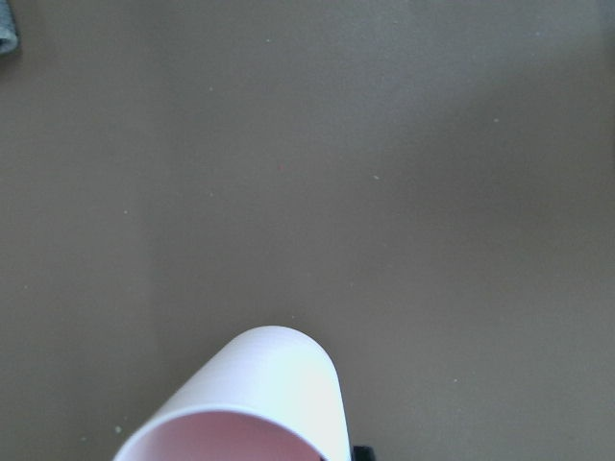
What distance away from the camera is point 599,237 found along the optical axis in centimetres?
20.0

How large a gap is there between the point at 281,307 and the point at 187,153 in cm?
8.6

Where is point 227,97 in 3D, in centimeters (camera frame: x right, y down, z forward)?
(-3.9, -6.2, 21.0)

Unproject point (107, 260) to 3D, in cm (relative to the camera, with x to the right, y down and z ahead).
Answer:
(-9.8, 1.5, 21.6)

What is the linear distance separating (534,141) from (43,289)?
0.799ft

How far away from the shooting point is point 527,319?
20.3 centimetres

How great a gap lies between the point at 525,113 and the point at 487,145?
0.022m

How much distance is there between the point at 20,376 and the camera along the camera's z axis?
22.0cm

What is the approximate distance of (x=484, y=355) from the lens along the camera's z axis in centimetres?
20.4

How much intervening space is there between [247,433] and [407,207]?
0.409 feet

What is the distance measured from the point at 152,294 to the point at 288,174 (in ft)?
0.288

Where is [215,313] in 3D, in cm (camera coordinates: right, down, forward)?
(-4.4, 4.0, 21.3)

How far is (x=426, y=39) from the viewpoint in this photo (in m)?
0.204

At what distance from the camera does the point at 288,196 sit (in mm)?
209

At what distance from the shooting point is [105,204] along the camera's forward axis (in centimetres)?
21.6

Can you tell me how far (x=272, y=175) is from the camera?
8.25 inches

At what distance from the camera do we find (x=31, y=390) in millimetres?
220

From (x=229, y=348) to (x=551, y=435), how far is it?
152 mm
